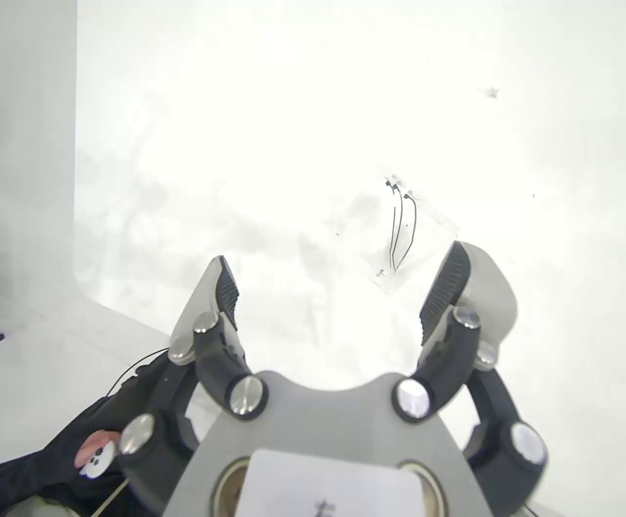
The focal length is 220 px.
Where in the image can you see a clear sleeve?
(433, 218)

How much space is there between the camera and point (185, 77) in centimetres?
26.6

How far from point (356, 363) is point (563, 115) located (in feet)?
1.093

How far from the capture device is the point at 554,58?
0.190 metres

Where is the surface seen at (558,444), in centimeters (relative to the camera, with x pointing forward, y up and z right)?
(24.3, -22.8, 25.5)

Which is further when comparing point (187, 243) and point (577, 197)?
point (187, 243)

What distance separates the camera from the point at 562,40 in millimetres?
187

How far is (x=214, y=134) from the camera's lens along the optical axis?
27.0 centimetres

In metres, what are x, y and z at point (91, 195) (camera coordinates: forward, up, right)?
(0.329, 0.070, -0.362)

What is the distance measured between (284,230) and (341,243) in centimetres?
7.2

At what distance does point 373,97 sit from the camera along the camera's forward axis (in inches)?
8.87

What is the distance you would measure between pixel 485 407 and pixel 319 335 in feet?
0.785

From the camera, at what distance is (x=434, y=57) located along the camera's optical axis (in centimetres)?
20.9

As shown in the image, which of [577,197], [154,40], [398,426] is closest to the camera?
[398,426]

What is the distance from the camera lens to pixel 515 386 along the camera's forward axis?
0.243m

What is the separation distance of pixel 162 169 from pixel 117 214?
0.111 m

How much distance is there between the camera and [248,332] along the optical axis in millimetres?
309

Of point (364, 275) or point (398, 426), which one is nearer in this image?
point (398, 426)
